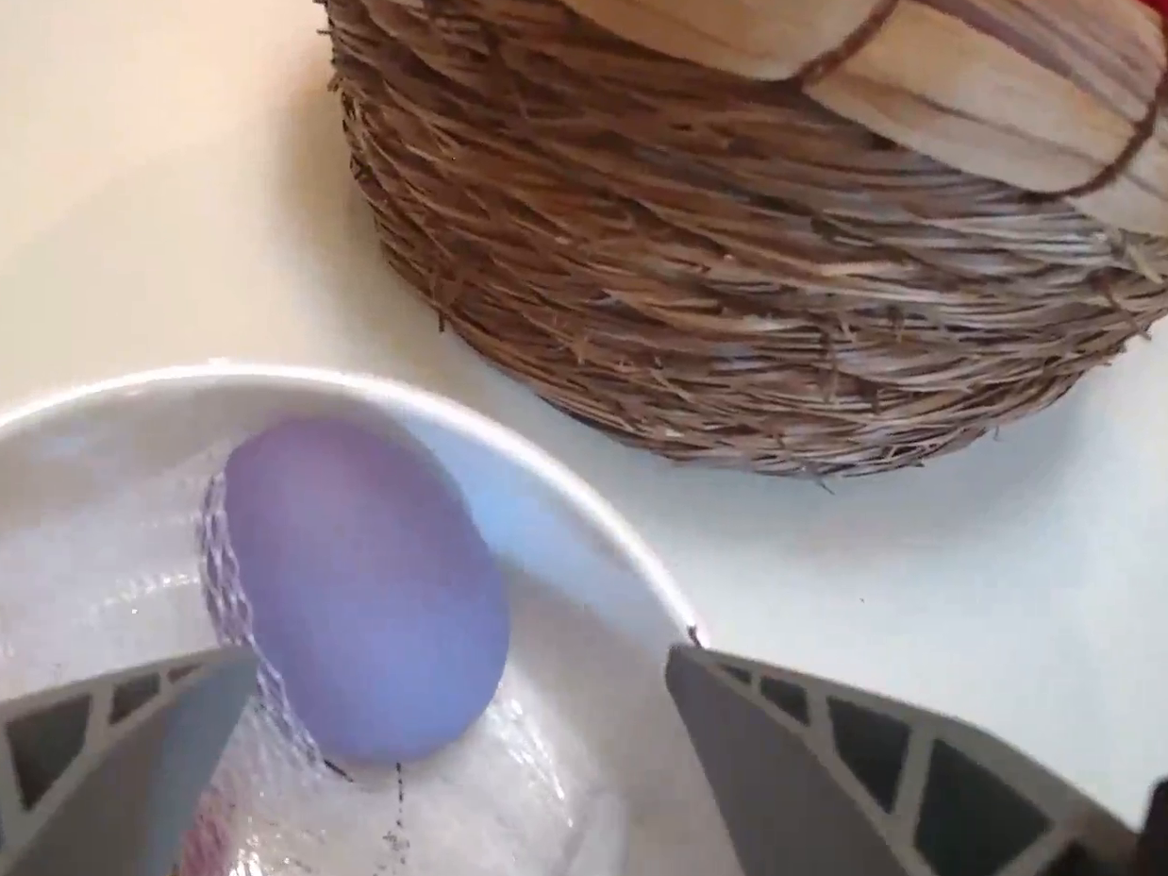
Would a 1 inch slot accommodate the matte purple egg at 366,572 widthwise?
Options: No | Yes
No
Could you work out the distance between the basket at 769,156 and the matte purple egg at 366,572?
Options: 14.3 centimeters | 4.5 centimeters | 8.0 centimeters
8.0 centimeters
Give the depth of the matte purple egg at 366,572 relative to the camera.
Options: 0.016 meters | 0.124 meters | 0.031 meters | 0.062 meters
0.124 meters
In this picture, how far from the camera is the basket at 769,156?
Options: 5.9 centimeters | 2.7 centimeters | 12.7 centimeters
12.7 centimeters
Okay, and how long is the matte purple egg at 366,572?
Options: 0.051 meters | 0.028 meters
0.051 meters
